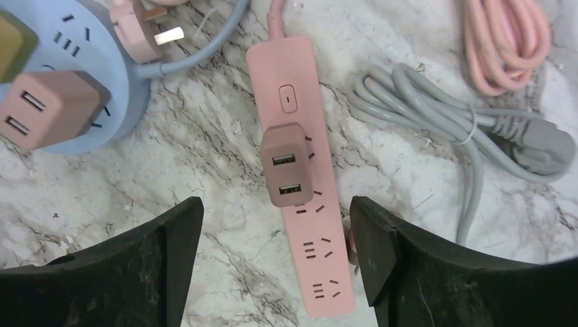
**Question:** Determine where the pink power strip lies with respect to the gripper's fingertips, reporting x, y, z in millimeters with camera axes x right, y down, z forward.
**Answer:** (-1, -87, 41)

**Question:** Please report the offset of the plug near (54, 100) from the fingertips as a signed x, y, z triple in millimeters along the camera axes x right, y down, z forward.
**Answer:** (-118, -53, 5)

